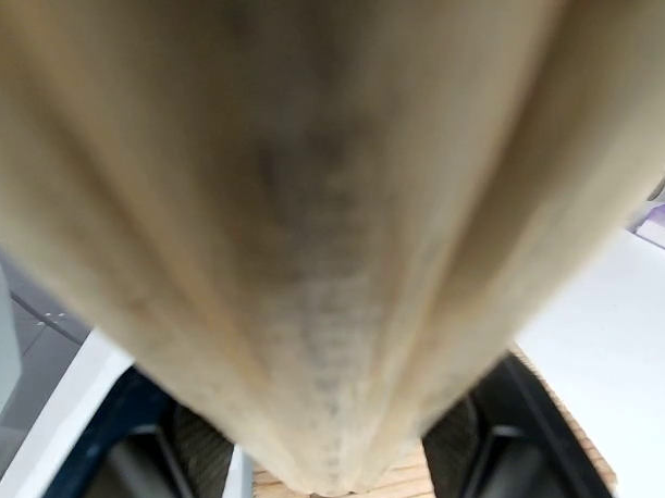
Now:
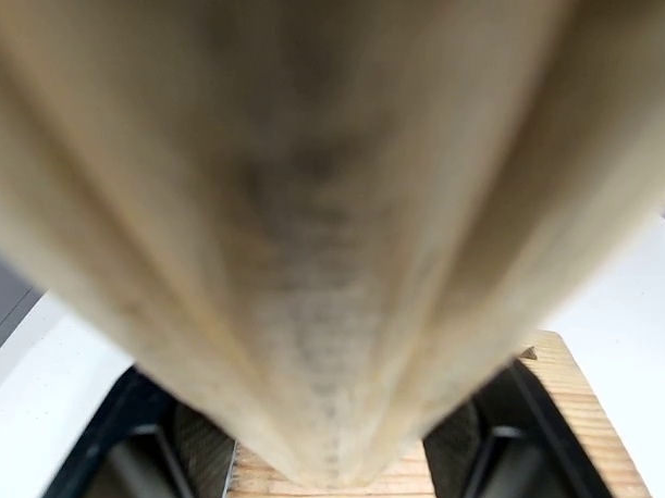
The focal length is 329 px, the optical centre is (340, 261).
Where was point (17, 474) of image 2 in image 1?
out of view
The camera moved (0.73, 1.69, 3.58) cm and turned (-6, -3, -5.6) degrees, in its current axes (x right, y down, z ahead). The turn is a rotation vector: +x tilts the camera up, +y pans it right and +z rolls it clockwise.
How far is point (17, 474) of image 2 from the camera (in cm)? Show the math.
Match in image 1: out of view, so can't triangulate
Estimated depth ≈ 15.2 cm
